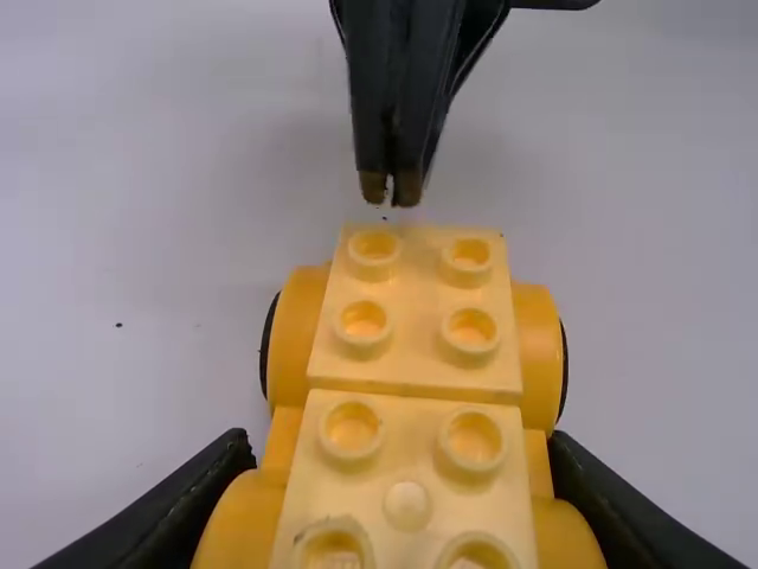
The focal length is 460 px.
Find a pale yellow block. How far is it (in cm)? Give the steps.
Position in the image: (377, 498)
Edges: (289, 478), (527, 478)
Span in the image = 527 - 289 = 238 px
Actual span ≈ 3.1 cm
Depth = focal length × actual span / span in the image = 460 × 3.1 / 238 = 6.0 cm
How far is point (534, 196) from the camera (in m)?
0.166
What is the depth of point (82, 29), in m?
0.252
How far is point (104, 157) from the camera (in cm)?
17.5
